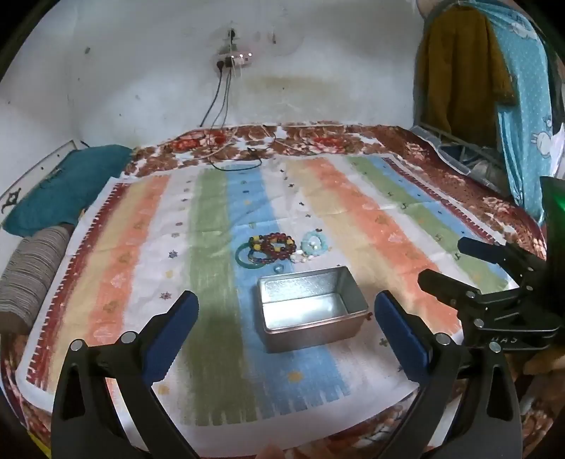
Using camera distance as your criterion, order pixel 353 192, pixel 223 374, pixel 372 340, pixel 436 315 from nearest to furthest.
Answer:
1. pixel 223 374
2. pixel 372 340
3. pixel 436 315
4. pixel 353 192

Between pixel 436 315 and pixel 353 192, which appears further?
pixel 353 192

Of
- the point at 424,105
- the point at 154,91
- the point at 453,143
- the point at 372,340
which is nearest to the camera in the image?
the point at 372,340

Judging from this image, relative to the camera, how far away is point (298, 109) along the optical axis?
1.018 m

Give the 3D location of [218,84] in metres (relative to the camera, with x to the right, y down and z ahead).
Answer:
(-0.329, -0.718, 0.837)

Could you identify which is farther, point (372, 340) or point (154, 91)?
point (154, 91)

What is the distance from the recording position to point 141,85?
0.704 metres

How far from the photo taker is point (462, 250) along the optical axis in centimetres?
18.1

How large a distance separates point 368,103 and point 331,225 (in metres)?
1.001

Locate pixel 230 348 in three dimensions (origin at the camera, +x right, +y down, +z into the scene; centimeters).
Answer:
(-8.1, 16.6, 27.4)

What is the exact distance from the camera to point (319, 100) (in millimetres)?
1005

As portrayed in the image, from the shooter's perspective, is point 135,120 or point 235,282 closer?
point 235,282

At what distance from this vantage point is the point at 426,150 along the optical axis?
101.3 centimetres

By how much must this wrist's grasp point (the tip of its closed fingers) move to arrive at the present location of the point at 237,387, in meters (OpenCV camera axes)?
(-0.064, 0.166, 0.095)

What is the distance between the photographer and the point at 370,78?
95.4 centimetres

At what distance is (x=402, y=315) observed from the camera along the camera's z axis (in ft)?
0.275

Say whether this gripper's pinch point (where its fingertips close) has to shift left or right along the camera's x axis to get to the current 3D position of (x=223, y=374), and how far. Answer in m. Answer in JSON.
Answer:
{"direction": "left", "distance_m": 0.085}

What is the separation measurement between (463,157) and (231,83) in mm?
1302

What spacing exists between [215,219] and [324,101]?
0.923 metres

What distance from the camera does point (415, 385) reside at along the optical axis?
0.207 meters

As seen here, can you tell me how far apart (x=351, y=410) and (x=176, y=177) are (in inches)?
32.52

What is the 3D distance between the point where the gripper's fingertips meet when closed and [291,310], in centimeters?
22.4

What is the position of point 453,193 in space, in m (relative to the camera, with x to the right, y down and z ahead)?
(0.722, -0.170, 0.723)

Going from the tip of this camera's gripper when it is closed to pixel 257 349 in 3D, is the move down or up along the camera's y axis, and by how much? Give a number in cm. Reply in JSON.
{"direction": "down", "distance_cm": 13.1}

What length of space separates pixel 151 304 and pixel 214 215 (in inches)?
11.27

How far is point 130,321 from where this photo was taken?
0.280 meters

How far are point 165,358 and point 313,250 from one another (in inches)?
15.46
